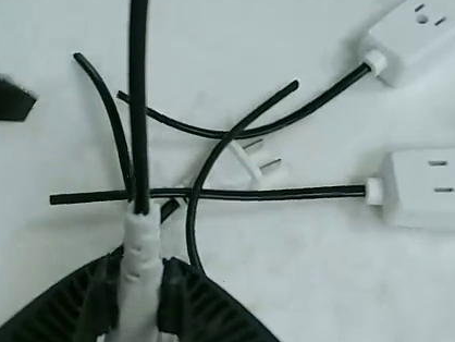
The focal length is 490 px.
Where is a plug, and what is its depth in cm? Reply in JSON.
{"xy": [438, 187], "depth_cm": 19.5}
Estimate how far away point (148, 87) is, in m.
0.26
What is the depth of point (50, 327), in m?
0.11
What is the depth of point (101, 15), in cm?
28.9
